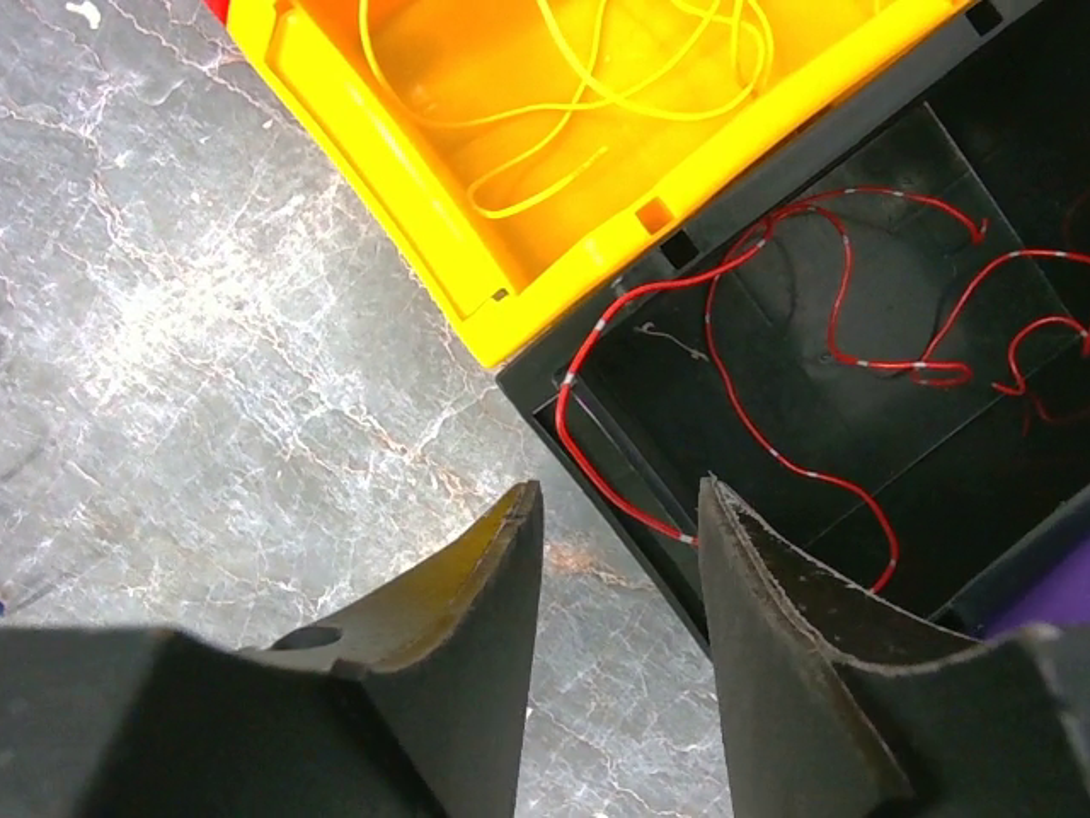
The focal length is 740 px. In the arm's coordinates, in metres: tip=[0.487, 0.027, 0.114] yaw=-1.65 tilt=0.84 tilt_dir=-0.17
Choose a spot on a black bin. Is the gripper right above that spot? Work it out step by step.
Black bin: at (1034, 120)
Where the gripper would land: (601, 462)
Error right in the picture ≈ 0.125 m
Error up in the picture ≈ 0.098 m
Picture right, in the arm's axes = (cos(yaw), sin(yaw)) = (cos(-1.65), sin(-1.65)) = (-0.079, -0.997)
Picture up, in the arm's axes = (-sin(yaw), cos(yaw)) = (0.997, -0.079)
Move = error right × picture right + error up × picture up = 0.125 × (-0.079, -0.997) + 0.098 × (0.997, -0.079) = (0.088, -0.132) m
Target = tip + move = (0.487, 0.027) + (0.088, -0.132) = (0.575, -0.105) m
Distance to move = √(0.088² + (-0.132)²) = 0.159 m
Lined up (within 0.02 m)? 0.159 ≥ 0.02, so no
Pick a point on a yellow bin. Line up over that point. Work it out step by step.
Yellow bin: at (542, 123)
Where the gripper would land: (601, 462)
Error right in the picture ≈ -0.017 m
Error up in the picture ≈ 0.107 m
Picture right, in the arm's axes = (cos(yaw), sin(yaw)) = (cos(-1.65), sin(-1.65)) = (-0.079, -0.997)
Picture up, in the arm's axes = (-sin(yaw), cos(yaw)) = (0.997, -0.079)
Move = error right × picture right + error up × picture up = -0.017 × (-0.079, -0.997) + 0.107 × (0.997, -0.079) = (0.108, 0.008) m
Target = tip + move = (0.487, 0.027) + (0.108, 0.008) = (0.595, 0.035) m
Distance to move = √(0.108² + 0.008²) = 0.108 m
Lined up before moving (within 0.02 m)? 0.108 ≥ 0.02, so no
